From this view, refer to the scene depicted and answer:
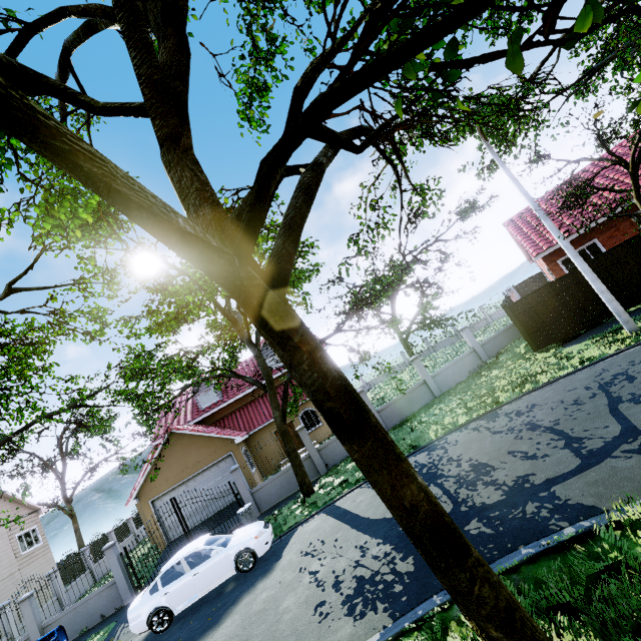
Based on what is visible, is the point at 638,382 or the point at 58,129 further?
the point at 638,382

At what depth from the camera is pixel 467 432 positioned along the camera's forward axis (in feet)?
35.3

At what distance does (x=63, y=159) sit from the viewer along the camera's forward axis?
5.20ft

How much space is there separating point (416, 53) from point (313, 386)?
2346 mm

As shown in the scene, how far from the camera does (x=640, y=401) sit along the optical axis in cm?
691

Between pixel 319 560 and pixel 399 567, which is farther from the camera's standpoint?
pixel 319 560

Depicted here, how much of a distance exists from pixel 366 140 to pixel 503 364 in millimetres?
16032

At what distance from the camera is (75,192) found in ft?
17.7

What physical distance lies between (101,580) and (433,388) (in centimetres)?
2497

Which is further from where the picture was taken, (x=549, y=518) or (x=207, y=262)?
(x=549, y=518)

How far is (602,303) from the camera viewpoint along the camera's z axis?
43.2 ft

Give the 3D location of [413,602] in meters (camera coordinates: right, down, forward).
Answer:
(1.52, 4.61, 5.24)

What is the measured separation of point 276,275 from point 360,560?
714cm

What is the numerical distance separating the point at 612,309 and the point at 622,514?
28.3 ft

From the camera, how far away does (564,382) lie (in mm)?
10195

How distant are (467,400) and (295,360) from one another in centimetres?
1319

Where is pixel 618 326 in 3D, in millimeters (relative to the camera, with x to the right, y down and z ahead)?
(11142, 206, 11984)

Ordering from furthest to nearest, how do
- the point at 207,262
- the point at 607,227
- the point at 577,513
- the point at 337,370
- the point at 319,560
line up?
the point at 607,227, the point at 319,560, the point at 577,513, the point at 337,370, the point at 207,262

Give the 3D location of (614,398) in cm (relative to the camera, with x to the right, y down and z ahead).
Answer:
(698, 184, 761)

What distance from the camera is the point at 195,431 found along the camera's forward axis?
19312mm

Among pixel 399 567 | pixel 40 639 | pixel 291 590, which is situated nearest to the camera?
pixel 399 567

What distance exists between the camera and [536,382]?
1118cm

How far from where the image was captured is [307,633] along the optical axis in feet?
19.4
